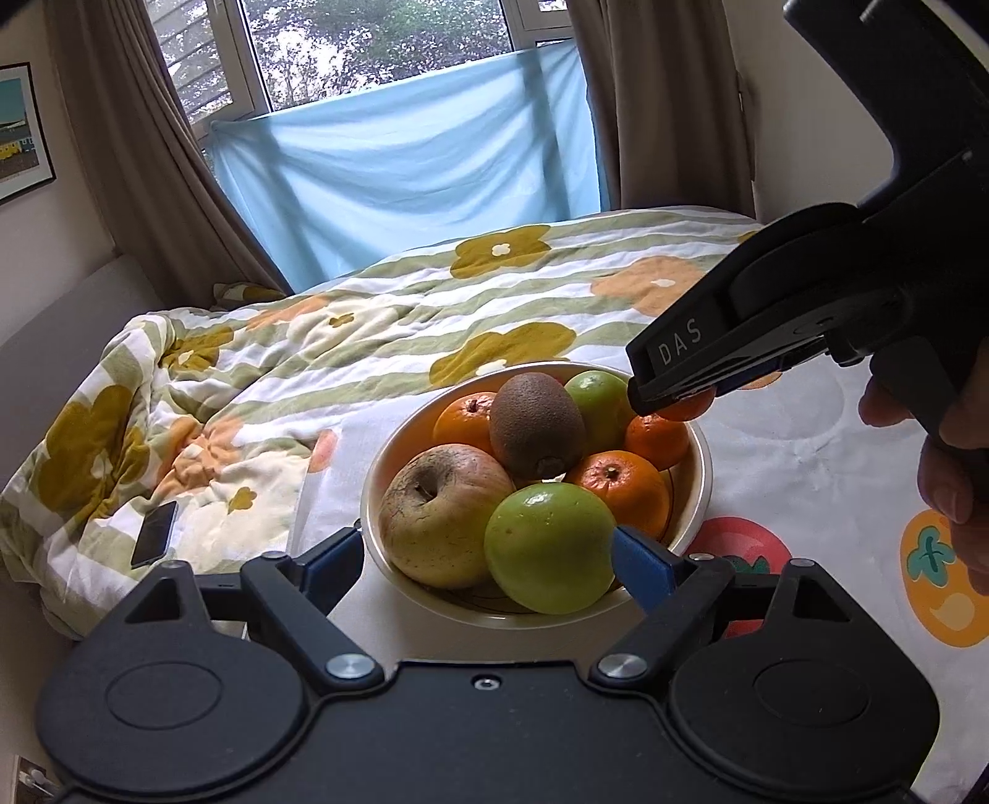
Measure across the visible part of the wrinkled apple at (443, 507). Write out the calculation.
Physical span ≈ 7.0 cm
Edges: (421, 584), (462, 444)
Span in the image = √((462 − 421)² + (584 − 444)²) = 146 px
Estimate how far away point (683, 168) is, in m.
1.25
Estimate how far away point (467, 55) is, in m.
1.15
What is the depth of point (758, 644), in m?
0.06
